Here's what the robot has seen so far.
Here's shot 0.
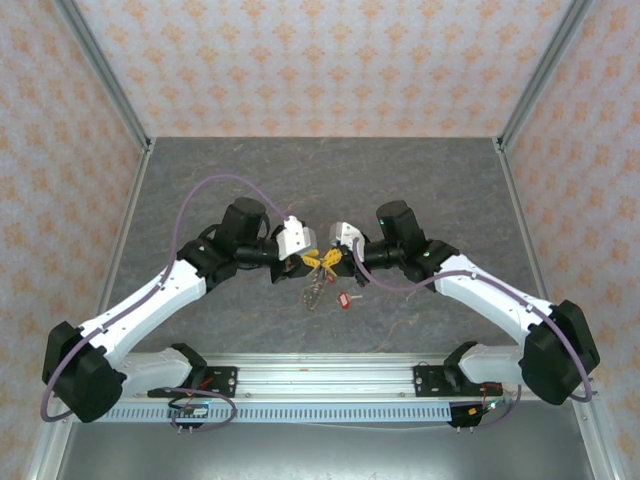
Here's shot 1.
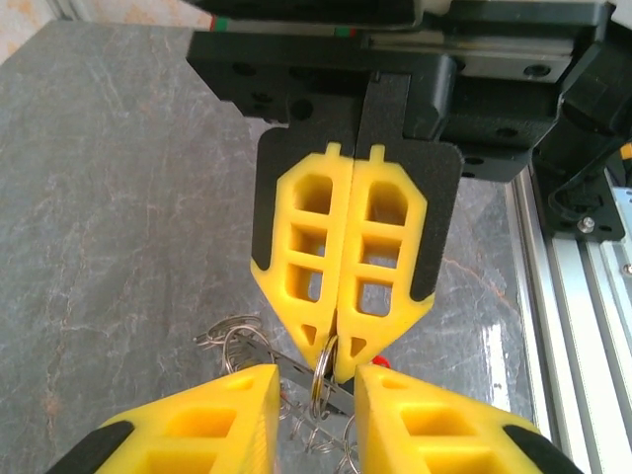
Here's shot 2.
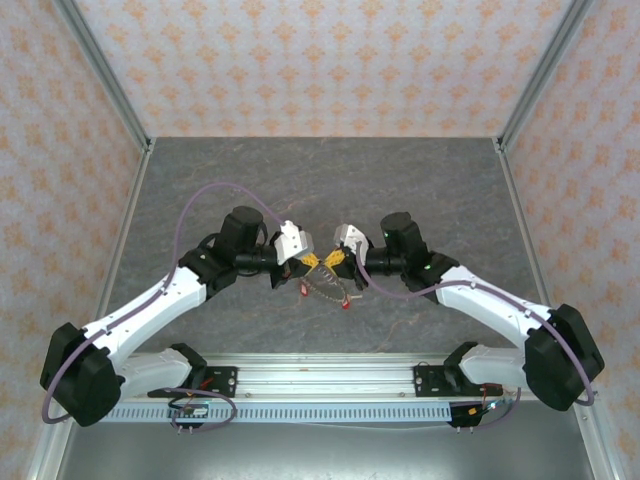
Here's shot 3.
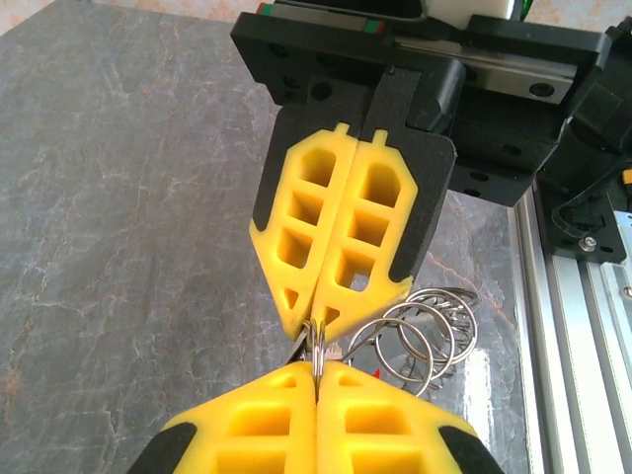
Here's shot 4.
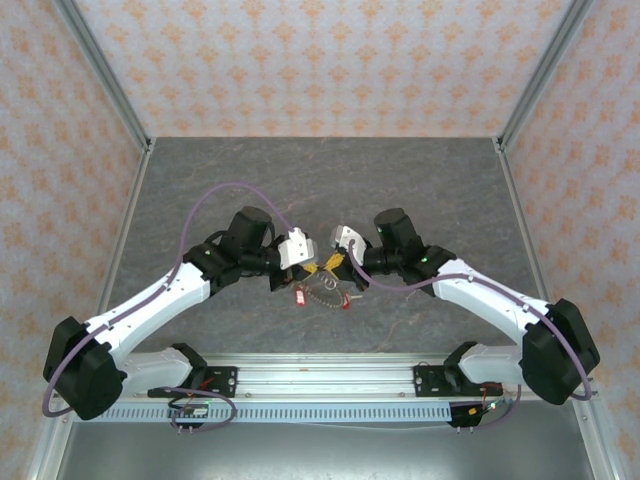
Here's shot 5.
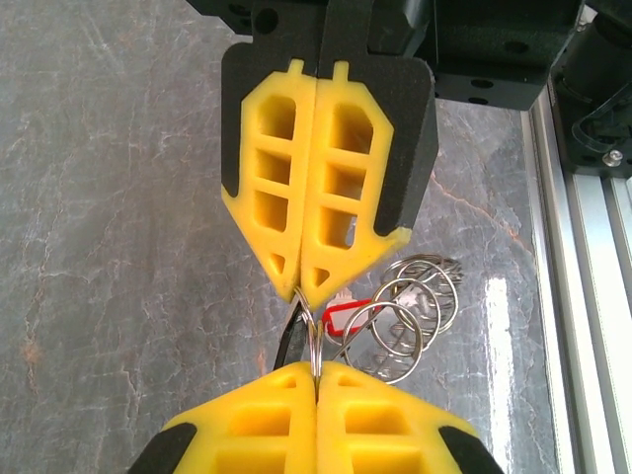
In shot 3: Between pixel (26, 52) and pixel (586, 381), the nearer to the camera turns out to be pixel (586, 381).
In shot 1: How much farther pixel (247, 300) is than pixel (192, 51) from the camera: 9.2 inches.
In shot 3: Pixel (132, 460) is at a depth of 9.7 inches.
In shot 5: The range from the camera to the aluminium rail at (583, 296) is 11.0 inches.
